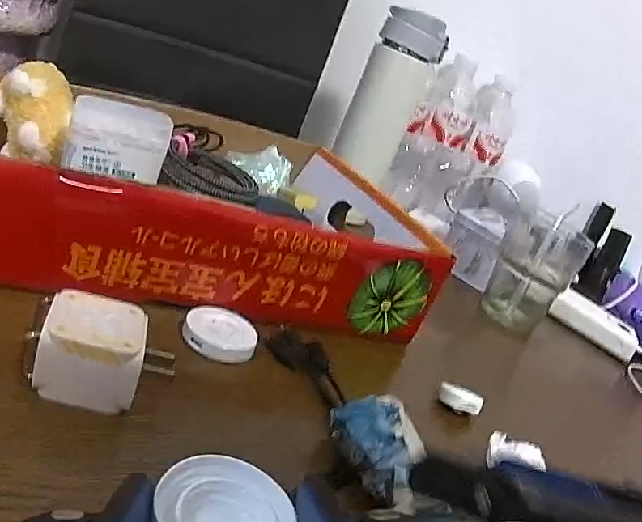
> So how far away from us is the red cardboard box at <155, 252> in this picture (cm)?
Roughly 30.2 centimetres
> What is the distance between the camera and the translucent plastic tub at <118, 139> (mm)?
Roughly 354 millimetres
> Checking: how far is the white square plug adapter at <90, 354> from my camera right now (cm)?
Roughly 21.8 centimetres
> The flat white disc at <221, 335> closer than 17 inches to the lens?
Yep
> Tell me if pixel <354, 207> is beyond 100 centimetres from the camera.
Nope
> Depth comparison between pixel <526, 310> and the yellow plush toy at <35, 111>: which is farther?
Pixel <526, 310>
